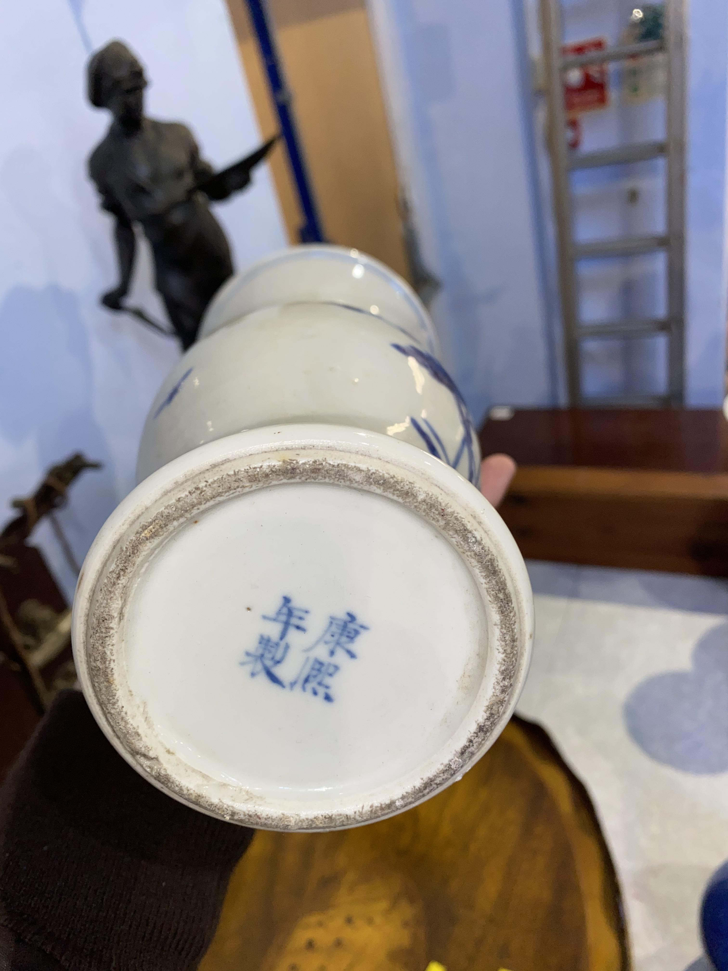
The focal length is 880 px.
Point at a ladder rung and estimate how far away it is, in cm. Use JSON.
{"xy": [613, 53], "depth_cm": 264.7}
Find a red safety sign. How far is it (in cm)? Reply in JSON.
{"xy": [585, 80], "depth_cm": 284.2}
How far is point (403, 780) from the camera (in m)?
1.439
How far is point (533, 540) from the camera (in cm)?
269.4
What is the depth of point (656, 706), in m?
2.146
